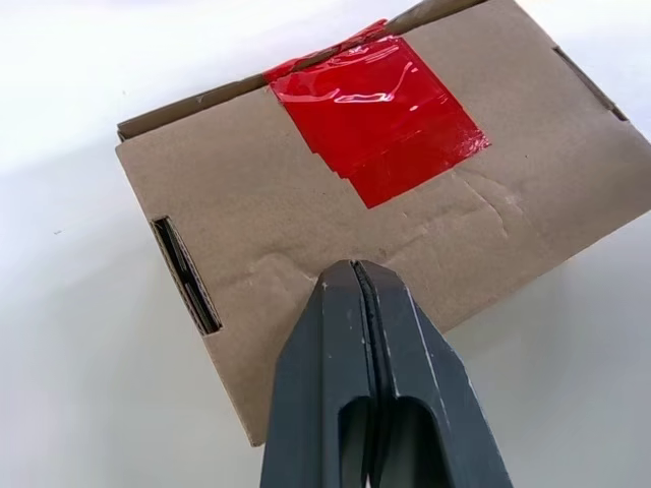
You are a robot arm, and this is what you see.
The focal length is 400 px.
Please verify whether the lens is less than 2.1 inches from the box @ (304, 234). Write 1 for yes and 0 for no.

0

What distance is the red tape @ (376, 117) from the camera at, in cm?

The depth is 12.2 centimetres.

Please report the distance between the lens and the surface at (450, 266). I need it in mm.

The surface at (450, 266) sits about 106 millimetres away.

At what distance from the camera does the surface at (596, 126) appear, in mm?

I'd estimate 125 millimetres.

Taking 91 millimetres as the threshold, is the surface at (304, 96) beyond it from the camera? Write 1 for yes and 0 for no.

1

